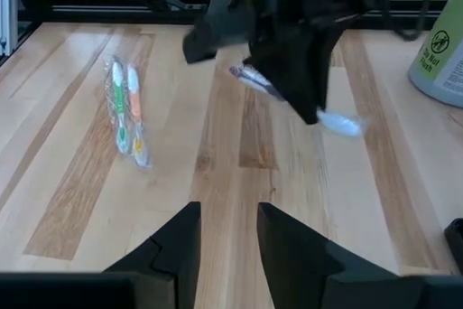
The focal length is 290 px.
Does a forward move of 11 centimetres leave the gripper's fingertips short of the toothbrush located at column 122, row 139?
Yep.
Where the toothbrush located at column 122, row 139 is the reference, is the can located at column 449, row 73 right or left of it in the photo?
Right.
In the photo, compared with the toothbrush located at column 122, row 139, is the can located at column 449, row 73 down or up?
Up.
